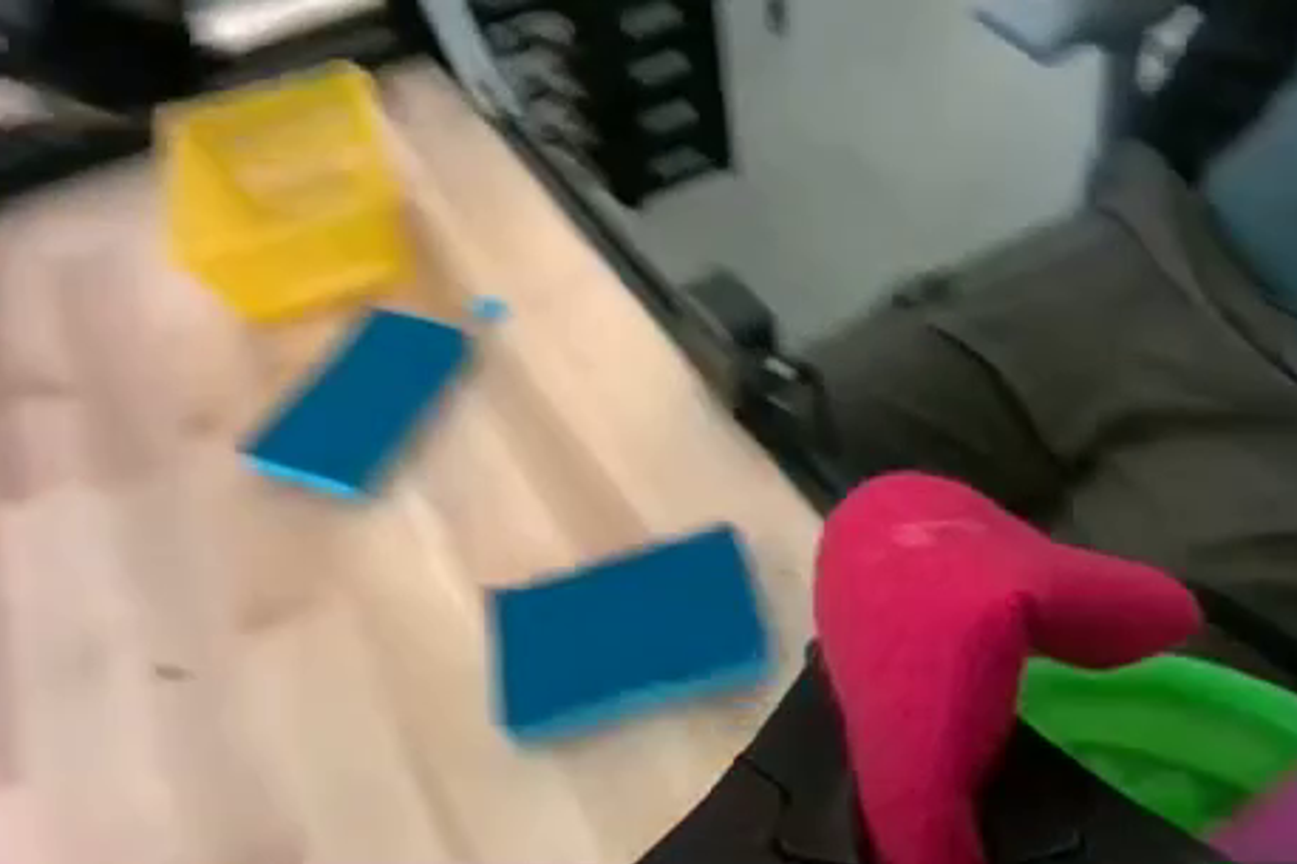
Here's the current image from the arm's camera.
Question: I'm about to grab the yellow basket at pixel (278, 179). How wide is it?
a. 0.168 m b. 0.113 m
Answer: b

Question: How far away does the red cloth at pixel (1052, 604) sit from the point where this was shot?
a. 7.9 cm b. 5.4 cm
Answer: a

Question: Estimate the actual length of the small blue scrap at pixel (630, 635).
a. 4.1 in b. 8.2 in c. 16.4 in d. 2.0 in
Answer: a

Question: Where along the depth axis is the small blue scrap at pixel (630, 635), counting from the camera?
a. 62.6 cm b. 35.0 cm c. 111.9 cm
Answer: b

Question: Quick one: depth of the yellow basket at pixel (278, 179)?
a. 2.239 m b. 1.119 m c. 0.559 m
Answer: c

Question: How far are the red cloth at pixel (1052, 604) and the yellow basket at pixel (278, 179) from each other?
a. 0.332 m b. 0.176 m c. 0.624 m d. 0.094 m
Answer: c

